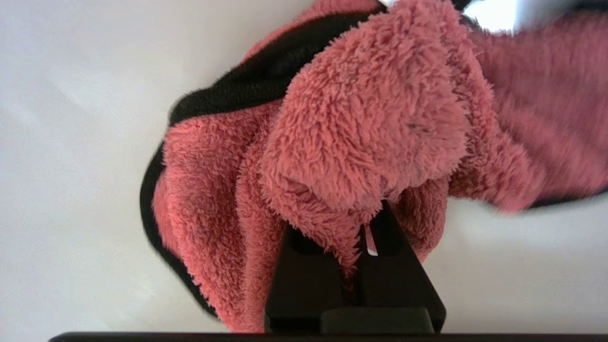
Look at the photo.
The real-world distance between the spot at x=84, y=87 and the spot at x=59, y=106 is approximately 19 millimetres.
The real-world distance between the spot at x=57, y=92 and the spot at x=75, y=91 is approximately 10 millimetres.
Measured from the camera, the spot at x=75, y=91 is 155 millimetres away.
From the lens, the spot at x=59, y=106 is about 159 millimetres away.
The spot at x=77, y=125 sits 161 millimetres from the camera.
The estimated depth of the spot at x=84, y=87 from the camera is 154 millimetres.
